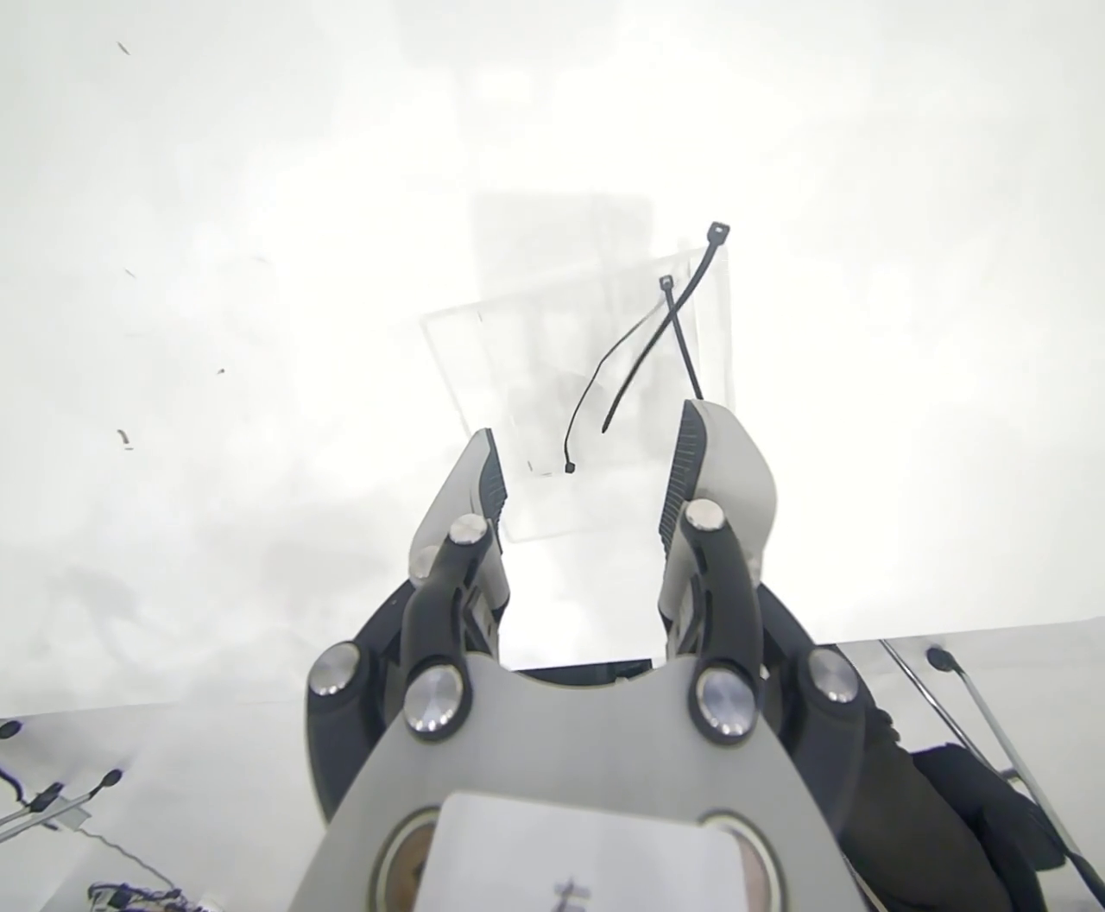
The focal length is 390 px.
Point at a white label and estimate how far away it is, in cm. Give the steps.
Location: (496, 853)
Edge pixels: (430, 852), (739, 852)
Size in pixels = 739 - 430 = 309 px
Physical size ≈ 3.6 cm
Depth = focal length · physical size / size in pixels = 390 · 3.6 / 309 = 4.5 cm
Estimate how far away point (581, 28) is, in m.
0.118
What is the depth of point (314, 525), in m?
0.220
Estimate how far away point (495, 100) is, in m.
0.128
